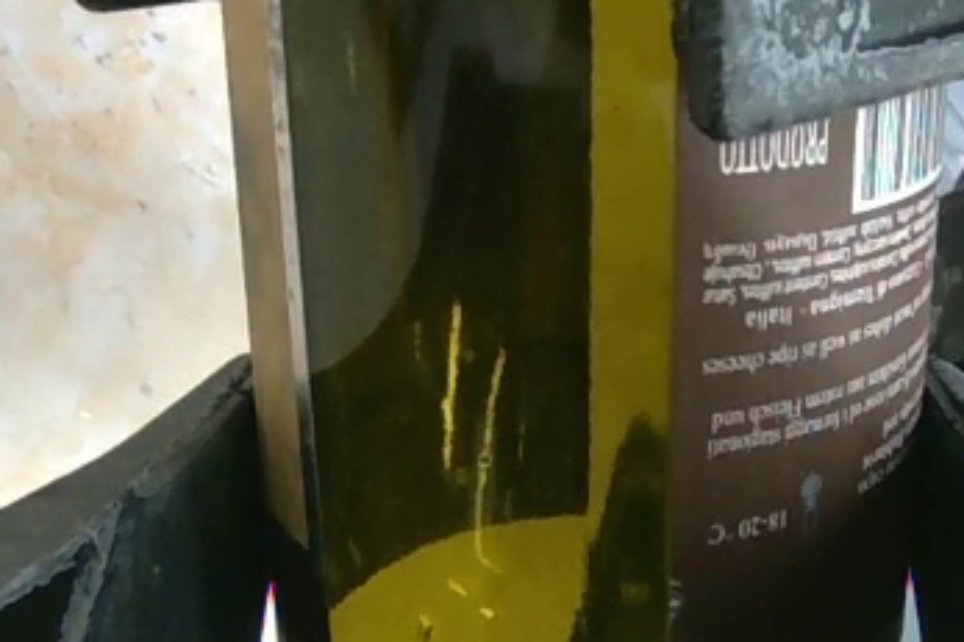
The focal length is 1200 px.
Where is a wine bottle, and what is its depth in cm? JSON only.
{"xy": [590, 307], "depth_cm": 10.0}
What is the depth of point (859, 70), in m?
0.097
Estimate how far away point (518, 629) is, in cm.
10.7
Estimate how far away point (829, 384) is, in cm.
10.8
